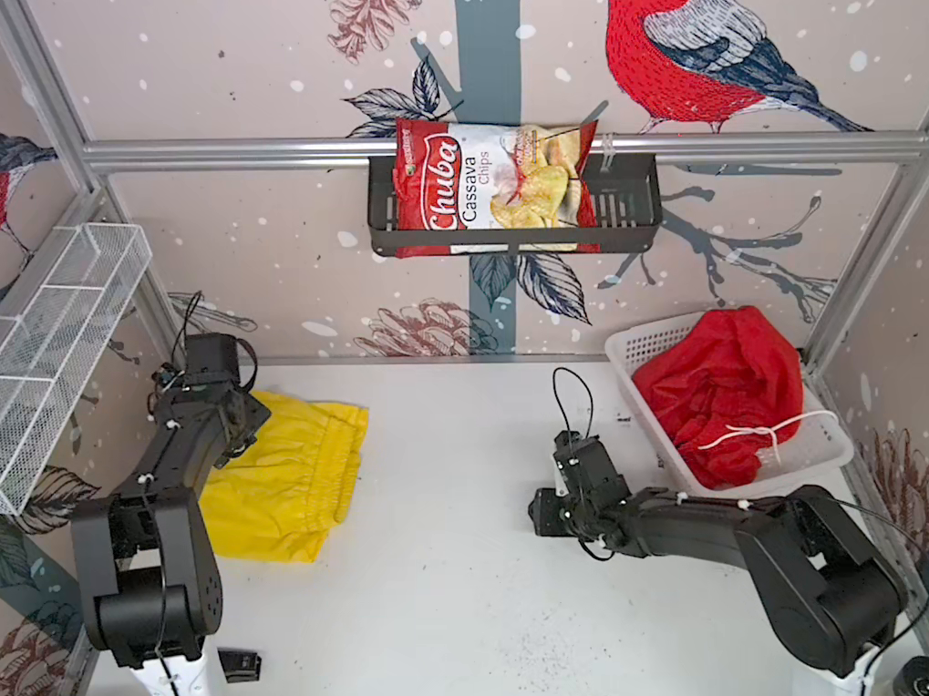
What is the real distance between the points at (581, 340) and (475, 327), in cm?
20.6
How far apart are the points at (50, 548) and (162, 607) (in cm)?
48.5
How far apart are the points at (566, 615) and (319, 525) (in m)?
0.379
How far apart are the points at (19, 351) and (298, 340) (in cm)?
52.5
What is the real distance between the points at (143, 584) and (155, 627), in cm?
3.5
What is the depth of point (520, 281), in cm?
118.4
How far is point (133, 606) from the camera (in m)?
0.522
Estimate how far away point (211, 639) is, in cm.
57.6
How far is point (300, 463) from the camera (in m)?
1.051
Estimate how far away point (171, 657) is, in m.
0.547
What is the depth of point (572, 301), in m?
1.221
